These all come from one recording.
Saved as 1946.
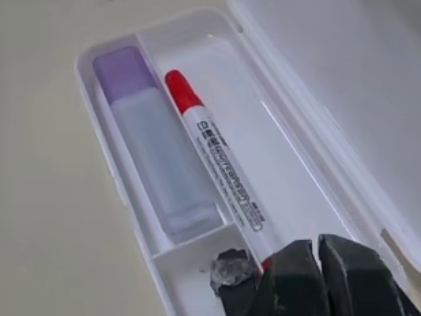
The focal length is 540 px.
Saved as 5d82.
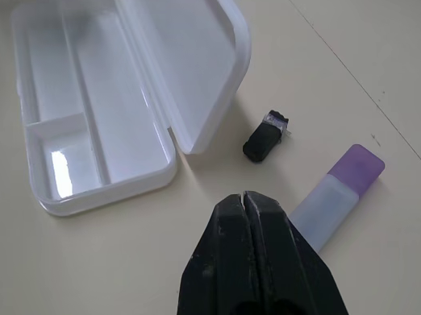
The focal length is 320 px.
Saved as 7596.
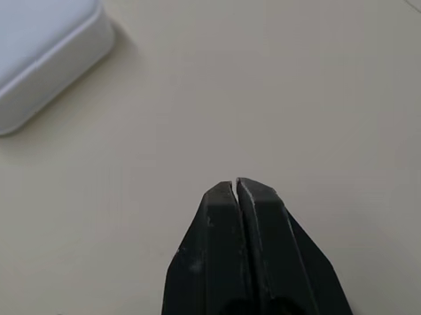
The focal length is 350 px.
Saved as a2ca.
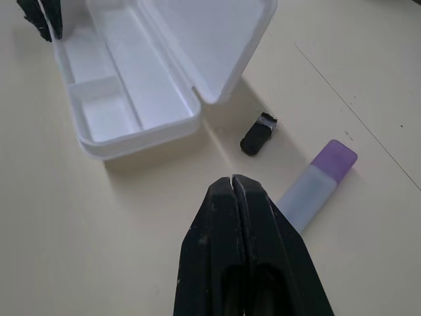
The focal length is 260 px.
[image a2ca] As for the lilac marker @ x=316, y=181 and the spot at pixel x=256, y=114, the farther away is the spot at pixel x=256, y=114.
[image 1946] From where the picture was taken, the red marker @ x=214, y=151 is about 24.2 centimeters away.
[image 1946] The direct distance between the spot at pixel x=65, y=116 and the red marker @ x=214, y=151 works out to 8.9 centimeters.
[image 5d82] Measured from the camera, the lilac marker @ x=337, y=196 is 19.7 centimeters away.
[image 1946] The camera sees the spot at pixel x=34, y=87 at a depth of 30.1 centimeters.
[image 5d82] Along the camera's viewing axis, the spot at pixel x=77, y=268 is 17.3 centimeters out.
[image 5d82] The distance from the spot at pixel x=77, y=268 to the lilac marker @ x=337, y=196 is 15.9 centimeters.
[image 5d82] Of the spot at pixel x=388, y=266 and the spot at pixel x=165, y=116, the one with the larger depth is the spot at pixel x=165, y=116.
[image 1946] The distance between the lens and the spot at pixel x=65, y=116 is 28.5 centimeters.
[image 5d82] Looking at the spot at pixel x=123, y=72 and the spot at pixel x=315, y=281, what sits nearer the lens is the spot at pixel x=315, y=281.
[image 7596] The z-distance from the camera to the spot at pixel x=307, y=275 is 6.2 centimeters.
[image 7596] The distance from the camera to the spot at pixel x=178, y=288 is 6.1 centimeters.
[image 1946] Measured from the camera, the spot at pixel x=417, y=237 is 19.3 centimeters away.
